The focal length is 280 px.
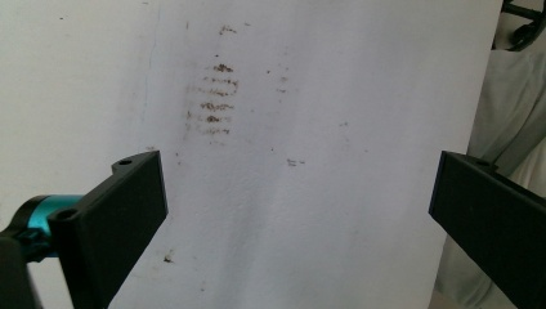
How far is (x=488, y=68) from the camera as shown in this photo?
0.37m

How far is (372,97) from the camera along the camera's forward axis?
25.4 cm

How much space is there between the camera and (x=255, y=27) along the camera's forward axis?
244mm

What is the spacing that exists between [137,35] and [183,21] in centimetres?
4.1

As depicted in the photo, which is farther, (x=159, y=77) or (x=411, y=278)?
(x=411, y=278)

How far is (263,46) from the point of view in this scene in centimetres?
24.5

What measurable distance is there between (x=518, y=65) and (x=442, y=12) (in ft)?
0.64

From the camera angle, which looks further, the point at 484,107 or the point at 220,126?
the point at 484,107

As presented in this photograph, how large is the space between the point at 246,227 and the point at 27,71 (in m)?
0.23

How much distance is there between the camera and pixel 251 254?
25.8cm

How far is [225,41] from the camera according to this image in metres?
0.24

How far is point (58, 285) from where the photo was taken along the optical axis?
25.0cm

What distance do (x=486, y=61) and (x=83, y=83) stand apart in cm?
36.2

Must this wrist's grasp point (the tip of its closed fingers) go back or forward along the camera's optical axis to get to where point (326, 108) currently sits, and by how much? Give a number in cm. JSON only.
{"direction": "forward", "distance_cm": 13.8}

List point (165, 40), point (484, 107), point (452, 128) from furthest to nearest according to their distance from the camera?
1. point (484, 107)
2. point (452, 128)
3. point (165, 40)

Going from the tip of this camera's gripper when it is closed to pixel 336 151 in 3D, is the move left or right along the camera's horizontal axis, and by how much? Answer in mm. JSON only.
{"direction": "right", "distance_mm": 48}

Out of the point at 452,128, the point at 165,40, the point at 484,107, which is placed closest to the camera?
the point at 165,40

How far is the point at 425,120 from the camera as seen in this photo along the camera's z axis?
10.16 inches

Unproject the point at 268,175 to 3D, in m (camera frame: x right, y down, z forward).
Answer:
(-0.004, 0.019, 0.253)

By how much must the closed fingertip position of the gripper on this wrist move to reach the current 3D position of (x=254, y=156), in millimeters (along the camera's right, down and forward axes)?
(-27, -6, 137)

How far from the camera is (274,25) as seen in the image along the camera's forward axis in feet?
0.80

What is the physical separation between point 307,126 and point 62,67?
0.22m

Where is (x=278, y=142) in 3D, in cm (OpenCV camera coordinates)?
(0.5, -1.1, 25.1)

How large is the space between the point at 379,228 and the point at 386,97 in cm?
12.2

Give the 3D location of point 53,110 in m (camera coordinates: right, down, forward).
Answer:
(-0.189, -0.038, 0.238)

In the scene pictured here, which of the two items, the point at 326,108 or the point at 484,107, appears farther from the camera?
the point at 484,107

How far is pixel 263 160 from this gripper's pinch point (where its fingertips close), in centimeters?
13.9
